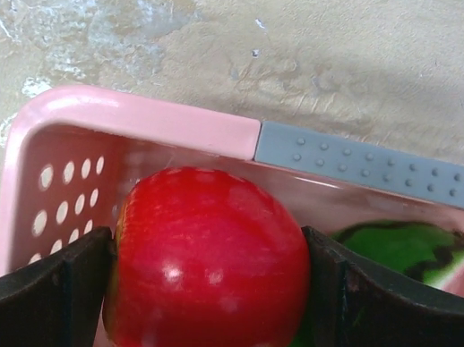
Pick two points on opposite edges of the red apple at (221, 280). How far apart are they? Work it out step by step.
Actual size ≈ 6.4 cm
Opposite edges: (114, 263), (306, 294)
Size in the image = sqrt((306 - 114)^2 + (294 - 263)^2) = 194 px
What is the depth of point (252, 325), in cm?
10.5
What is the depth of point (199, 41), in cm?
16.5
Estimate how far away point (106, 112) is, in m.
0.089
